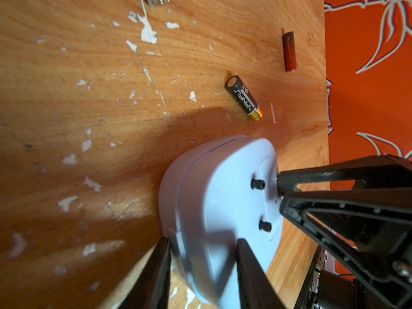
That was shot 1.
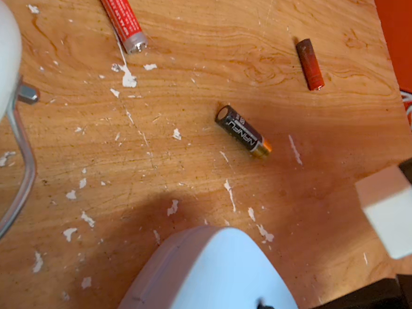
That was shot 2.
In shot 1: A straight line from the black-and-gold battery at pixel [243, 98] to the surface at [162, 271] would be 5.1 inches long.
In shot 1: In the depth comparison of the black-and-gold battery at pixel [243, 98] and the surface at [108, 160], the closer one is the surface at [108, 160].
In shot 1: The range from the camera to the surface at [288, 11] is 10.1 inches.
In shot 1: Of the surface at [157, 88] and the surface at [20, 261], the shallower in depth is the surface at [20, 261].
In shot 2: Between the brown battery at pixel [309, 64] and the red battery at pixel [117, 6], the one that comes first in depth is the red battery.
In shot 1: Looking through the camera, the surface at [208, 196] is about 3.2 inches away.
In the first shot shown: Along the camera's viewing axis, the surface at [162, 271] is 3.1 inches out.
